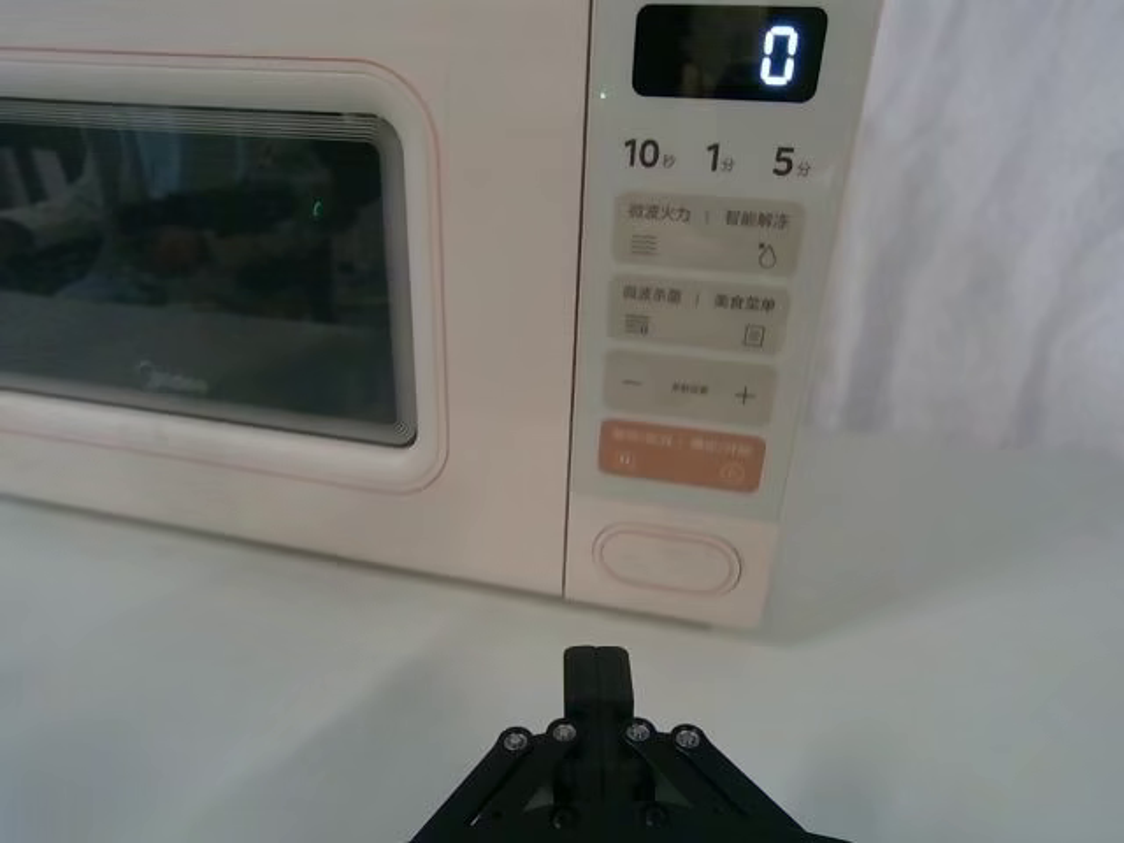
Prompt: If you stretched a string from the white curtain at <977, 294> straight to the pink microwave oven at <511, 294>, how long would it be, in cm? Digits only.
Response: 42.5

